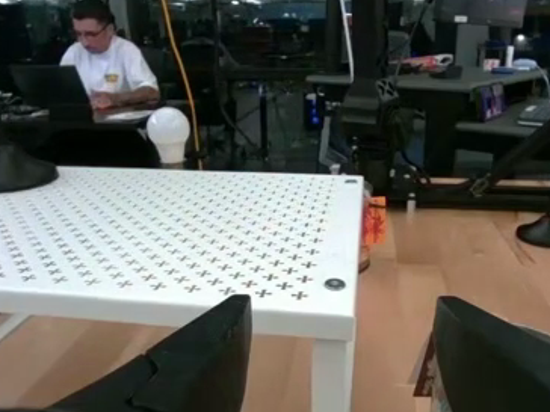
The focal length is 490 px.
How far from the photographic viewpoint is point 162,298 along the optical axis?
0.212 m

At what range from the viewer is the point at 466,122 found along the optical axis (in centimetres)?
108.0

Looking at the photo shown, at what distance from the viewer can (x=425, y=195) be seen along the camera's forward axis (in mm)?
746

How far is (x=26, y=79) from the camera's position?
243.4 cm

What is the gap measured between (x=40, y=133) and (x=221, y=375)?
2.398m

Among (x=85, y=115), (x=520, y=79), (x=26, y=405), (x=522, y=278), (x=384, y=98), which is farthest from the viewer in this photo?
(x=85, y=115)

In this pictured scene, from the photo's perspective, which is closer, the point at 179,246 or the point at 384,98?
the point at 179,246

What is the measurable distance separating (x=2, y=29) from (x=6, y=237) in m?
3.911

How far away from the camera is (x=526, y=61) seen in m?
1.529

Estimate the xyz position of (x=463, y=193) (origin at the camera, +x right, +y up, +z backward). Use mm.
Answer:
(289, 18, -738)

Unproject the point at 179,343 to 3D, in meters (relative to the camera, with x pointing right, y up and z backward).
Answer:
(-0.015, -0.022, -0.078)

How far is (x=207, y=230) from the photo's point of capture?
0.291 metres

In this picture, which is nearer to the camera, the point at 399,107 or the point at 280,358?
the point at 280,358

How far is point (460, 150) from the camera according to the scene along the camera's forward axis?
1.087 m

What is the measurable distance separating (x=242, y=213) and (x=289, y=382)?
13.8cm

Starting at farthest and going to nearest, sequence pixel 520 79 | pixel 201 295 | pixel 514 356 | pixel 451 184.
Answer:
pixel 520 79 > pixel 451 184 > pixel 201 295 > pixel 514 356

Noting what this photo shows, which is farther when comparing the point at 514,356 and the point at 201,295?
the point at 201,295

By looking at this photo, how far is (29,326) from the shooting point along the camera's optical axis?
0.440 meters

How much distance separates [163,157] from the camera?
28.46 inches

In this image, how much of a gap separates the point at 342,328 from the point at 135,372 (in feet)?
0.454

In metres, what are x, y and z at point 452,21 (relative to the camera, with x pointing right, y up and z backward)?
(0.439, 0.454, -1.206)

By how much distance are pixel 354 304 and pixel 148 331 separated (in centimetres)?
27.6

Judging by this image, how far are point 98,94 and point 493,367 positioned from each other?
8.795ft
